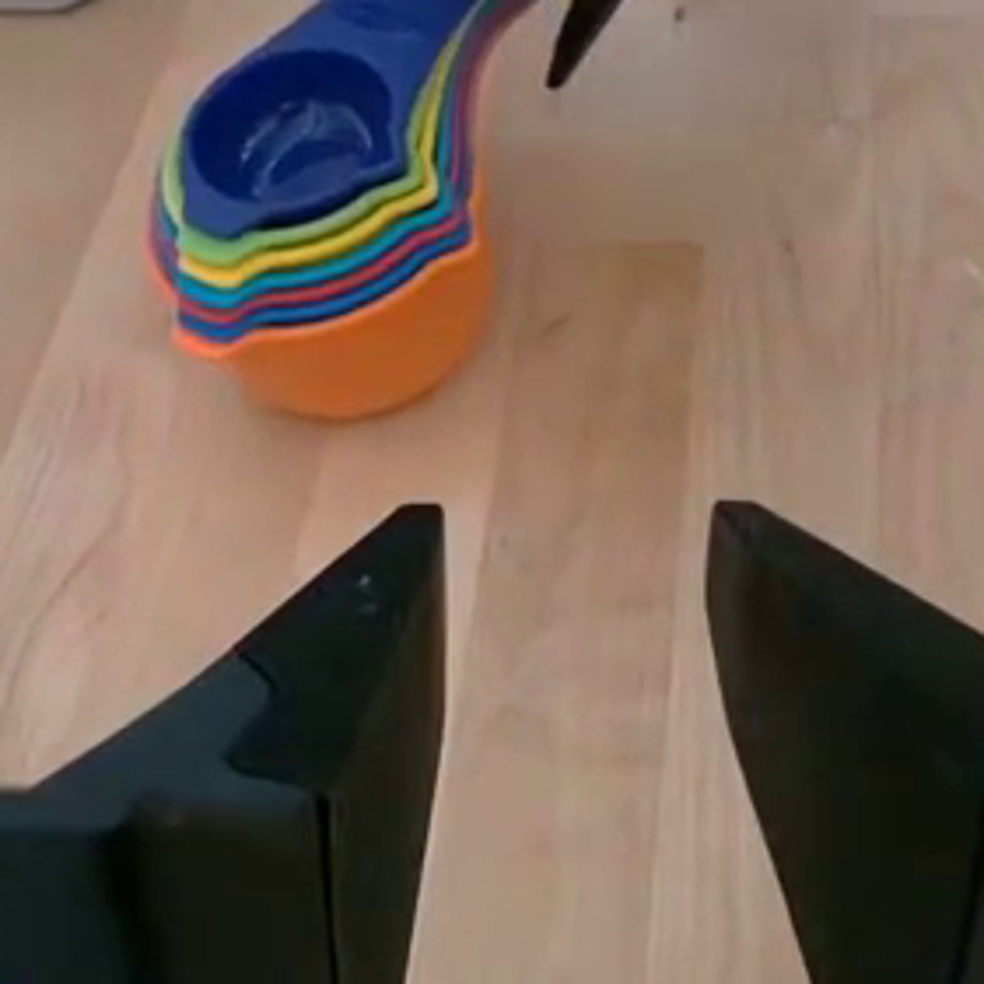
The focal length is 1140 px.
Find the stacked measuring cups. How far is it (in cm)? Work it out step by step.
Location: (327, 225)
Opposite edges: (180, 128), (474, 174)
Size in the image = sqrt((474 - 180)**2 + (174 - 128)**2) = 298 px
True size ~ 7.1 cm
Depth = focal length * true size / size in the image = 1140 * 7.1 / 298 = 27.2 cm
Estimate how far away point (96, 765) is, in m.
0.062
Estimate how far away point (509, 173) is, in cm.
34.1
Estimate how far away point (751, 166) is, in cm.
32.7
